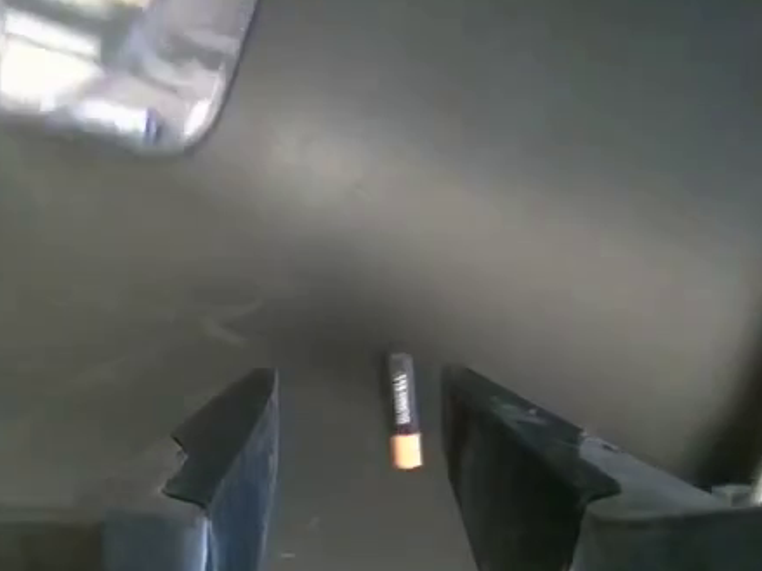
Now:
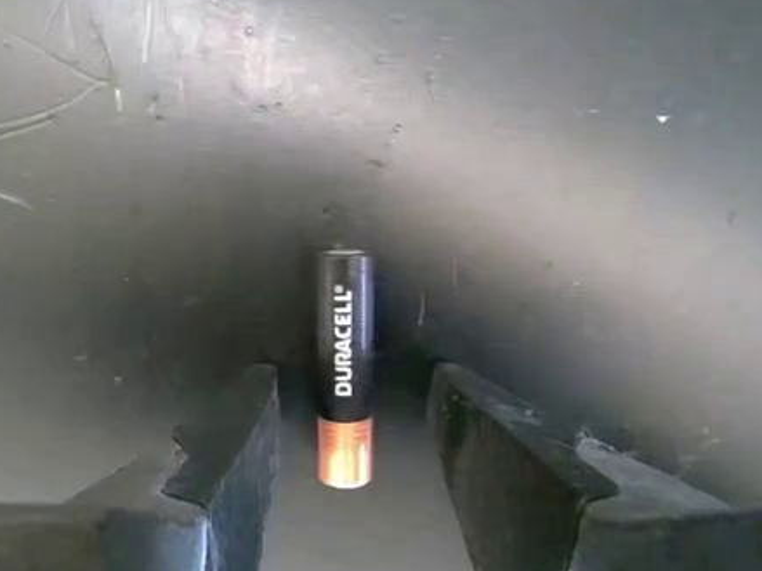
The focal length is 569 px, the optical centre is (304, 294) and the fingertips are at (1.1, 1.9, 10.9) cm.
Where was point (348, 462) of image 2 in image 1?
[408, 451]
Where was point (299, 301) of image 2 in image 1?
[379, 381]
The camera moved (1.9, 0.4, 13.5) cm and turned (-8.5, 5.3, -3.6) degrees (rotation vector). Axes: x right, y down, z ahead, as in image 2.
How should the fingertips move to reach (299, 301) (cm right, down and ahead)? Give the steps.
Match in image 1: (379, 381)
Lens distortion: too large to triangulate
Depth by eye ≈ 10.4 cm
Right of the camera = (x - centre x) · depth / focal length = (299 - 304) · 10.4 / 569 = -0.1 cm
Down from the camera = (y - centre y) · depth / focal length = (301 - 294) · 10.4 / 569 = 0.1 cm
From the fingertips = (right, down, depth) - fingertips = (-0.1, 0.1, 10.4) - (1.1, 1.9, 10.9) = (-1.2, -1.8, -0.5) cm
Would the fingertips close on that exact spot? maybe
